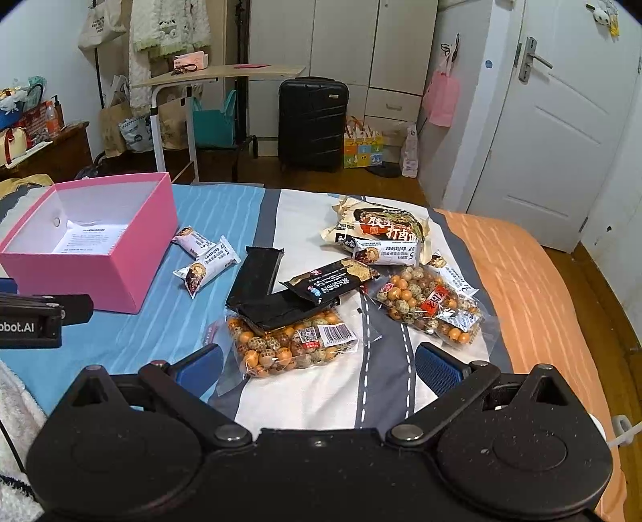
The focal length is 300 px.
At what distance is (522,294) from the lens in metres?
0.411

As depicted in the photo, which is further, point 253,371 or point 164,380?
point 253,371

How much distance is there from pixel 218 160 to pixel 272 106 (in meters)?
0.434

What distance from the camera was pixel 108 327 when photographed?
13.03 inches

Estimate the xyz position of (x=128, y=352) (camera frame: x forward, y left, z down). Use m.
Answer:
(0.308, 0.233, 0.090)

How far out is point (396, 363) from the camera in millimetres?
317

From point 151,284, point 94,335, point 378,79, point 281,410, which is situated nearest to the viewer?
point 281,410

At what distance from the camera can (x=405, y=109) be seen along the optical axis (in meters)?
1.549

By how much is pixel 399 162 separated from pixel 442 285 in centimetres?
160.4

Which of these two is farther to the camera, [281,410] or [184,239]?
[184,239]

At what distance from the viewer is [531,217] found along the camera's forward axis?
124.2cm

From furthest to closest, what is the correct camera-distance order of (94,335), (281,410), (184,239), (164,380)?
(184,239) > (94,335) > (281,410) > (164,380)

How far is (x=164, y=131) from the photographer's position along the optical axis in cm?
130.4

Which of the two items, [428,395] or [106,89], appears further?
[106,89]

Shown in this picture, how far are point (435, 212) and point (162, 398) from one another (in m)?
0.610

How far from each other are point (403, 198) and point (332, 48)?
3.082 ft

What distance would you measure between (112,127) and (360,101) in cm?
147.3

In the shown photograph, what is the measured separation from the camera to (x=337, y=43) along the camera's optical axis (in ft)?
4.119

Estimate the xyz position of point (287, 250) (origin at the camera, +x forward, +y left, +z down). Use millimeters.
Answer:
(464, 46, -45)

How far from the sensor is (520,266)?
18.24 inches

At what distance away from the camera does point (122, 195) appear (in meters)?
0.435

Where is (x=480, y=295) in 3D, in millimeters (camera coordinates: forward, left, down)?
(411, -249, 25)

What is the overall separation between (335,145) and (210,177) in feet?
2.277
